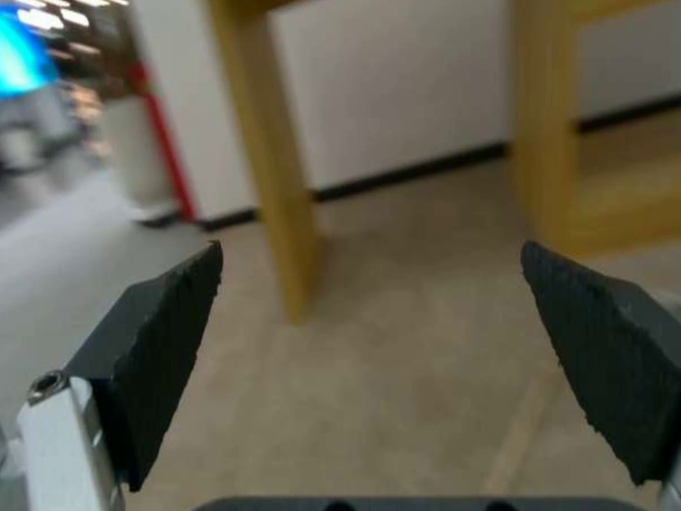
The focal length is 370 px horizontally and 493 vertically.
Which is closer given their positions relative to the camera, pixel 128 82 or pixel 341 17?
pixel 341 17

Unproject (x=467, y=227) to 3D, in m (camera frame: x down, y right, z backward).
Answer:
(-0.059, 0.354, -1.009)

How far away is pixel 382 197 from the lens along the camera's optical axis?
1312mm

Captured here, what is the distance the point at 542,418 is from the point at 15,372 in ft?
4.633

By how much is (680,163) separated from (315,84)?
101.8 centimetres

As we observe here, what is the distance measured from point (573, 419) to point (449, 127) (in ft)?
2.986

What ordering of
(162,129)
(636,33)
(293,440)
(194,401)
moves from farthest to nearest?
(162,129), (636,33), (194,401), (293,440)

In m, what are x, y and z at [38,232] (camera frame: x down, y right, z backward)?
(-0.107, -1.883, -2.273)

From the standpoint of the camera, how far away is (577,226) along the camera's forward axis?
770mm

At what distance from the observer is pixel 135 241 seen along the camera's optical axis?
1.679 meters

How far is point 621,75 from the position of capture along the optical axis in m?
1.158

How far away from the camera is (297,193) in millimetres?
1057

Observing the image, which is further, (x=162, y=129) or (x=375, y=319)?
(x=162, y=129)

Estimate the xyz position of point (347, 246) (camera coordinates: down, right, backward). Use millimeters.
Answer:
(-22, 21, -1113)

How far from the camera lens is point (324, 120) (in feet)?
4.327

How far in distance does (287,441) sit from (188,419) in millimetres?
247

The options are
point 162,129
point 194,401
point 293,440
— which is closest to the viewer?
point 293,440

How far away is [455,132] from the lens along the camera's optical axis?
1.287 m

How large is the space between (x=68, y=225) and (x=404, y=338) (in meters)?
2.306

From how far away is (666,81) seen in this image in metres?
1.151

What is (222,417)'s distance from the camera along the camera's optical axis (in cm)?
74.3

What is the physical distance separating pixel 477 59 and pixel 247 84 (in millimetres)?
808
